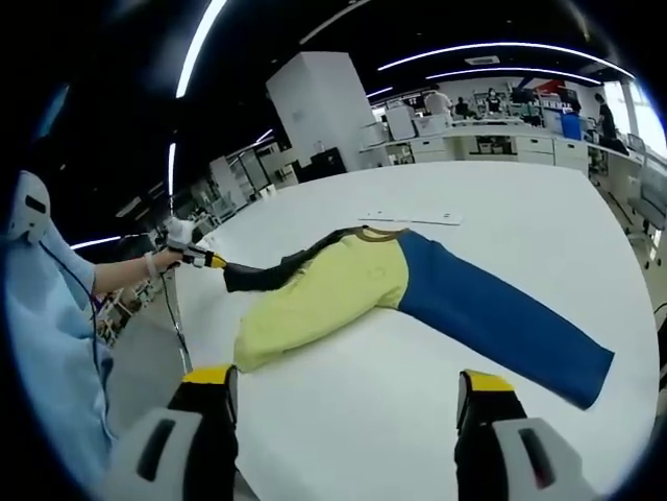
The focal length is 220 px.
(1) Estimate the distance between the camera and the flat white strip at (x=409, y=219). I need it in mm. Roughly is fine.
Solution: about 515 millimetres
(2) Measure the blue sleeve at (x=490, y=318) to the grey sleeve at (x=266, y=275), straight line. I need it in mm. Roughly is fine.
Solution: about 466 millimetres
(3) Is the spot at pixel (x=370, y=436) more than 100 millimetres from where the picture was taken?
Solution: yes
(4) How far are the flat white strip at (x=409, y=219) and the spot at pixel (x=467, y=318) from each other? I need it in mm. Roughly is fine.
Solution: about 327 millimetres
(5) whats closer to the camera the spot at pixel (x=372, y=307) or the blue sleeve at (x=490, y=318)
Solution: the blue sleeve at (x=490, y=318)
